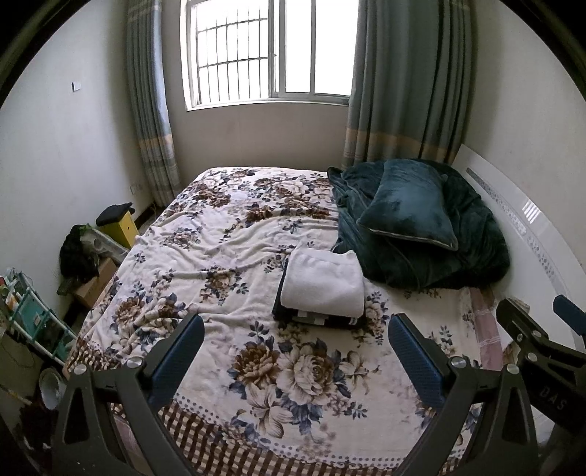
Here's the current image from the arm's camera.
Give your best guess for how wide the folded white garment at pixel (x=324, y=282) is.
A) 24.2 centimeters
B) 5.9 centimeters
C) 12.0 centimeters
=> A
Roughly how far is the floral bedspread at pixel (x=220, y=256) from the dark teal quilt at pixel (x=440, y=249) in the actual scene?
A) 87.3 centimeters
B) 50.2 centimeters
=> A
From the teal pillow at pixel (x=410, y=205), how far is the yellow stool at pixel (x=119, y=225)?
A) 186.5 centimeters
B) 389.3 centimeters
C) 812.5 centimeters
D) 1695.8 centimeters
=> A
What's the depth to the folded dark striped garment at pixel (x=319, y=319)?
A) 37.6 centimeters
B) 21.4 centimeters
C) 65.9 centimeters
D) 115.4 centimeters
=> C
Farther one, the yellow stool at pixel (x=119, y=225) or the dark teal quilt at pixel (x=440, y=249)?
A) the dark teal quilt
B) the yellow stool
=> B
